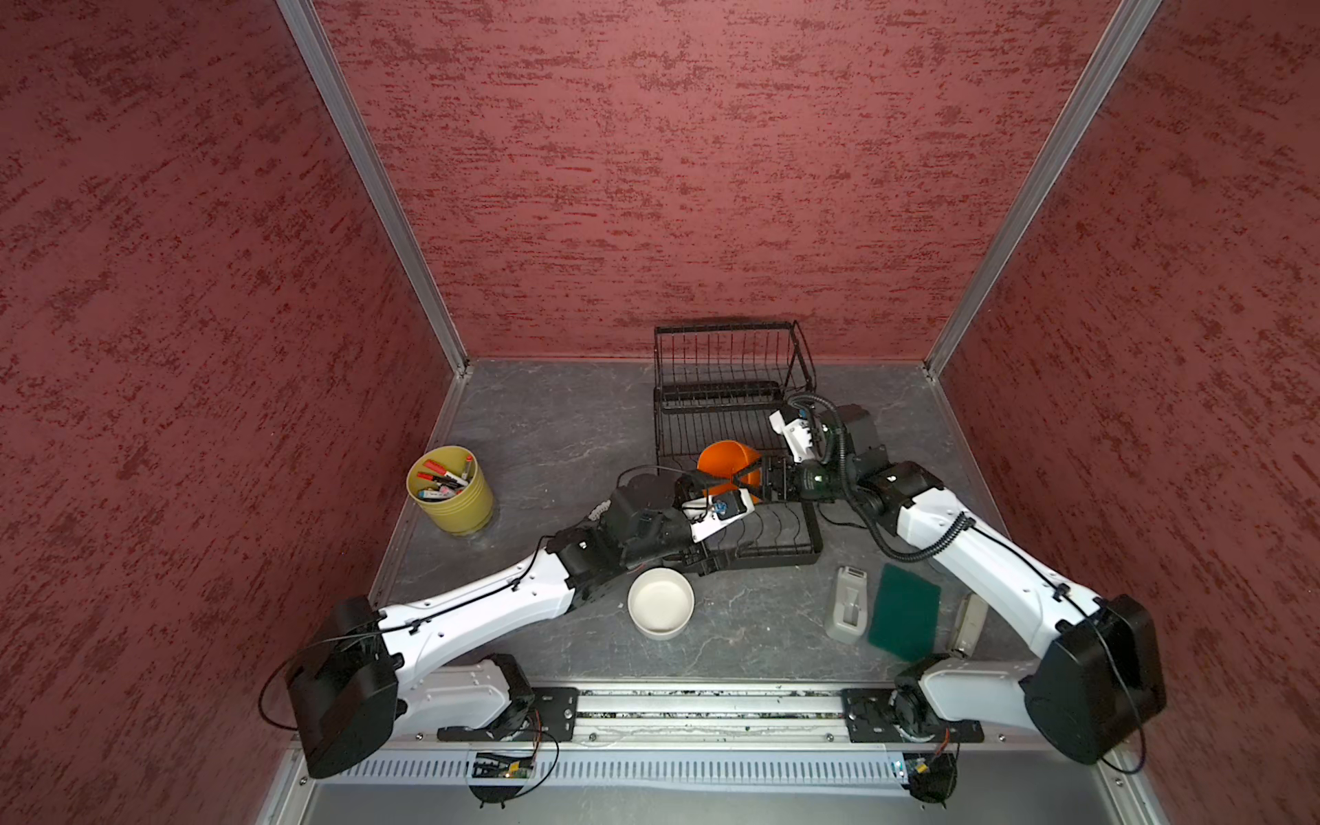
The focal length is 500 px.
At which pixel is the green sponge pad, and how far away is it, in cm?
(905, 617), 85.2 cm
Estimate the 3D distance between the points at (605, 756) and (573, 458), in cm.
53.2
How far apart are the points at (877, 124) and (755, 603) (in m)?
0.845
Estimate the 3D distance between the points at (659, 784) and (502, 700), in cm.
26.9
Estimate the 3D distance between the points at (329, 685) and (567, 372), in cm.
84.9
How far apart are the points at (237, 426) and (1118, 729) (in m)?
0.986
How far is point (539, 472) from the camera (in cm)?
103.6
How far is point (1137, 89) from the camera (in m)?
0.739
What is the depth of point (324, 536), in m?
0.795
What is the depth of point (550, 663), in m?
0.800
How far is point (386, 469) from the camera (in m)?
0.967
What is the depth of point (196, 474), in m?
0.583
